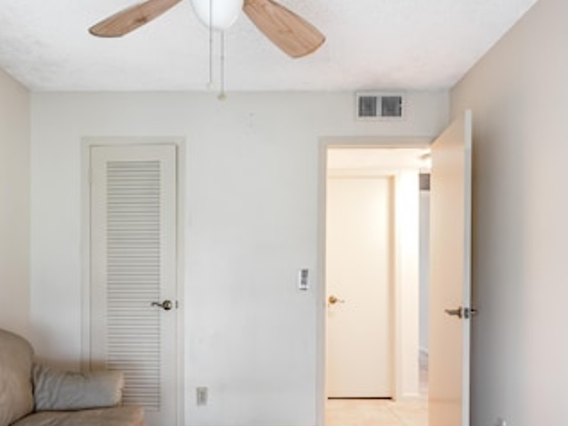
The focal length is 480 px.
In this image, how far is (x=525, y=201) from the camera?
7.92 ft

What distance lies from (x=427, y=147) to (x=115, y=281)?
2.38 meters

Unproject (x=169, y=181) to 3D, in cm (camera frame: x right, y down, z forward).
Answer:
(-80, -20, 335)

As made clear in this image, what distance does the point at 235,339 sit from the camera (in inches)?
127

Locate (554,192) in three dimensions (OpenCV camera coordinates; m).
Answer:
(1.19, -0.08, 2.18)

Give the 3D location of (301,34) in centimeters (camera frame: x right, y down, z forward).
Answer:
(7, -71, 208)

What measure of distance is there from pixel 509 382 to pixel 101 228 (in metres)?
2.73

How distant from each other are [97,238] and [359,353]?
252 centimetres

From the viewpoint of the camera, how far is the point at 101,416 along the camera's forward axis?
2105mm

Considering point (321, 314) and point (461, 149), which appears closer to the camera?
point (461, 149)

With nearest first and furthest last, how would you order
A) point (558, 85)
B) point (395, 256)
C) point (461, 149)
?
point (558, 85) → point (461, 149) → point (395, 256)

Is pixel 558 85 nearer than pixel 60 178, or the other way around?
pixel 558 85

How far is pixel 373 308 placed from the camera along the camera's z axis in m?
4.41

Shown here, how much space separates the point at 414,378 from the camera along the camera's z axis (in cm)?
429

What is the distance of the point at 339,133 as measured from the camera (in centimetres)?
344

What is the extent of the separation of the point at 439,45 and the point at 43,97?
8.55ft

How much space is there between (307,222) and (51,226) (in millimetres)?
1787

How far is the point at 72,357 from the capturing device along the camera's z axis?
3.18 metres

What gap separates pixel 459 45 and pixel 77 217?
2.64 m

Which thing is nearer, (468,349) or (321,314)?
(468,349)

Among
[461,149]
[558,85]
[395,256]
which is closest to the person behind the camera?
[558,85]

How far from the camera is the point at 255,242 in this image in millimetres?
3319

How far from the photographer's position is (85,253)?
10.8 ft
